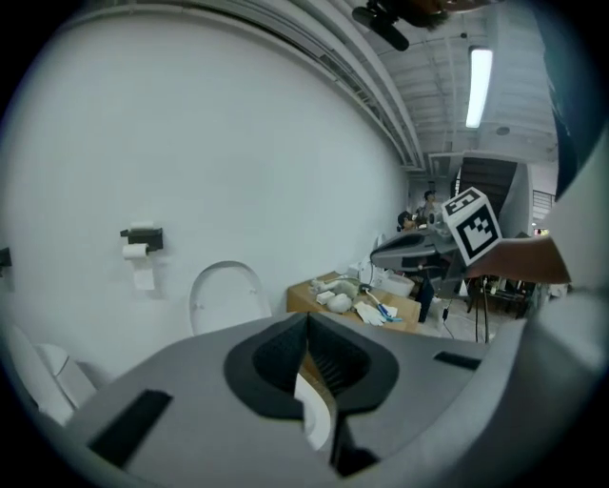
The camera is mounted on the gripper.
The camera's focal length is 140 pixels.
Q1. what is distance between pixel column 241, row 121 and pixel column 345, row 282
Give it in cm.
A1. Approx. 119.4 cm

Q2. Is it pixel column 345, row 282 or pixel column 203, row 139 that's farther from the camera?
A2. Pixel column 345, row 282

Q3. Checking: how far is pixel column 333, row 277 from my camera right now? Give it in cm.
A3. Approx. 122.1 cm

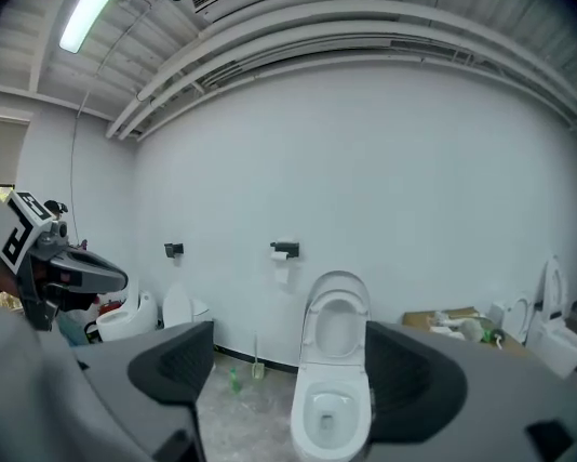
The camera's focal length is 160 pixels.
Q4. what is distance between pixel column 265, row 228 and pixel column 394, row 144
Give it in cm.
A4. Approx. 100.7 cm

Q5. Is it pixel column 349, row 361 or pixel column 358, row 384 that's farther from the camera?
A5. Pixel column 349, row 361

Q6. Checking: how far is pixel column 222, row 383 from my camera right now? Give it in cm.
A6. Approx. 91.8 cm

